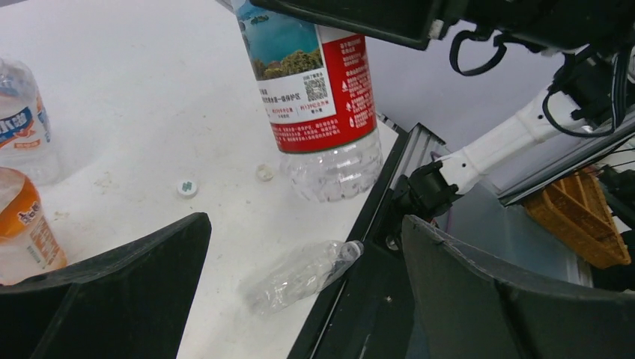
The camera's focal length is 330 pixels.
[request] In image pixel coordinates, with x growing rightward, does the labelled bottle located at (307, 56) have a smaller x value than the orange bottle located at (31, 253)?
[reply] no
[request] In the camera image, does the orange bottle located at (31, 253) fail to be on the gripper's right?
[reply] yes
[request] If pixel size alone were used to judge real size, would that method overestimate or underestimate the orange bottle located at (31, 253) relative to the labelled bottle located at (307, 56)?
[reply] underestimate
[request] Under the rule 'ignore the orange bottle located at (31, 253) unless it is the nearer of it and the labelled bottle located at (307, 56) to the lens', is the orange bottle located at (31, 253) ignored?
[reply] yes
